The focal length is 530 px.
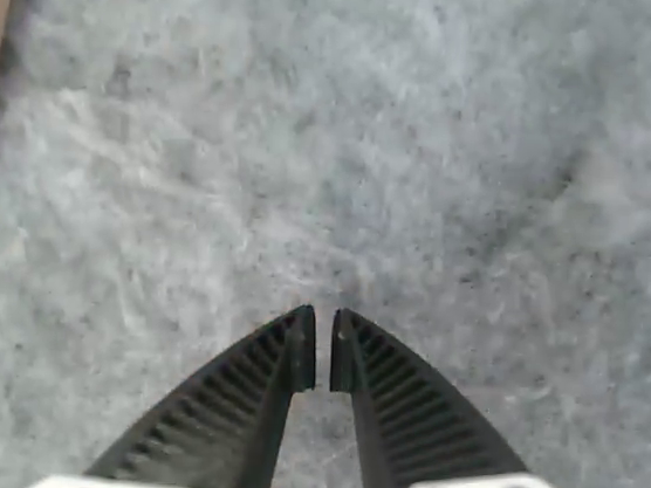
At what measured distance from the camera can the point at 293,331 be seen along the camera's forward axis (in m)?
0.117

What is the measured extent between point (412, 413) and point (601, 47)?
0.105 m

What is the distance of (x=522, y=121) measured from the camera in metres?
0.133

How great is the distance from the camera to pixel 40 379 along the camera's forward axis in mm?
128

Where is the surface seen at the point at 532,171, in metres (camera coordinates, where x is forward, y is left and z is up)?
(0.134, -0.053, 0.019)

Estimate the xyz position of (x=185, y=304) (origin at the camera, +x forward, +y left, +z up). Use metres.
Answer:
(0.129, 0.034, -0.015)

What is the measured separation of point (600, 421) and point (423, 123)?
0.091 meters

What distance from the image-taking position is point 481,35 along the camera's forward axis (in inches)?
5.16

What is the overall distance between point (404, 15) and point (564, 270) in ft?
0.251

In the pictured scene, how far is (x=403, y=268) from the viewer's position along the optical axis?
13.2 cm

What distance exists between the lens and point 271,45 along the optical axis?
0.420 feet

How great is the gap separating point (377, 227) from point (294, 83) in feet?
0.133

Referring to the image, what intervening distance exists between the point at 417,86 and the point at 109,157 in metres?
0.076

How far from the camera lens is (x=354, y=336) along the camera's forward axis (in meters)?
0.116

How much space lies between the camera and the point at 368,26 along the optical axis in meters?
0.129

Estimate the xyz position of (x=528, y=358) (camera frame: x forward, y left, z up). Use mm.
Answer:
(135, -52, -30)

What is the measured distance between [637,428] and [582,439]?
0.052 ft

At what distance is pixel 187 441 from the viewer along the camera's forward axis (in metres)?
0.087
